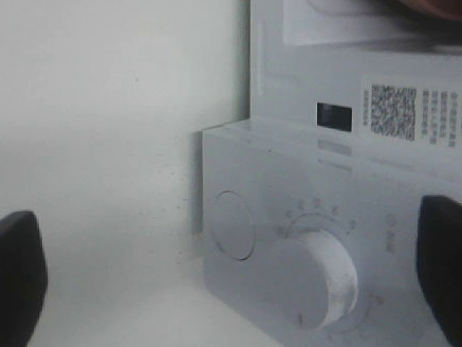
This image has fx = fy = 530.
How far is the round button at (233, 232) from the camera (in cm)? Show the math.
Physical size ≈ 3.2 cm
Edges: (222, 193), (242, 259)
Size in the image = √((242 - 222)² + (259 - 193)²) = 69 px
Distance = focal length · physical size / size in the image = 530 · 3.2 / 69 = 24.6 cm
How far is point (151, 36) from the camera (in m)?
0.27
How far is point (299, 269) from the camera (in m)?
0.21
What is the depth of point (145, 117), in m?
0.28
